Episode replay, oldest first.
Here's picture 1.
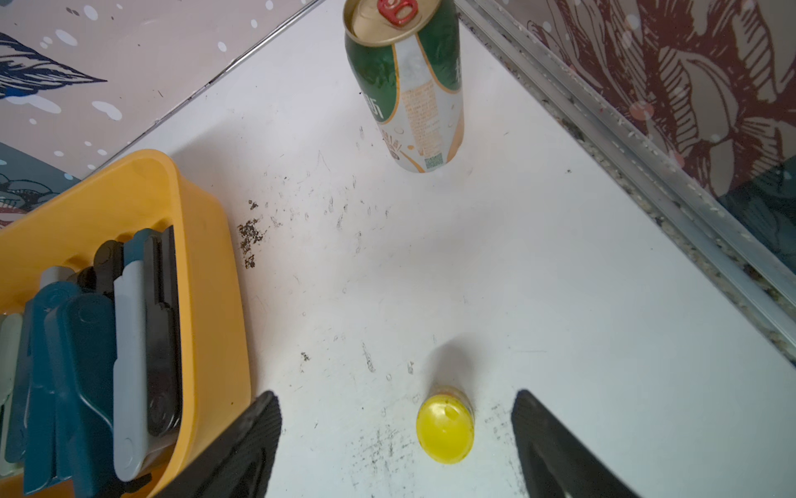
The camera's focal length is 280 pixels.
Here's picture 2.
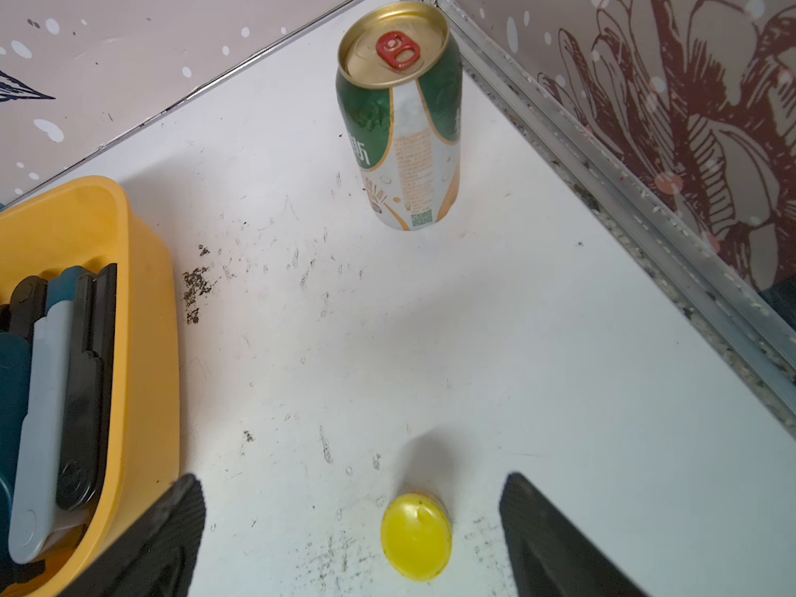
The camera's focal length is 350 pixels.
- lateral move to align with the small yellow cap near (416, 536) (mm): right by 29
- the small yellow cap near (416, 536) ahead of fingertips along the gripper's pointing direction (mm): 37
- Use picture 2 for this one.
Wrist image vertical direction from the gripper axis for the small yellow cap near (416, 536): down
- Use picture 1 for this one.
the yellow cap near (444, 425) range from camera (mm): 160
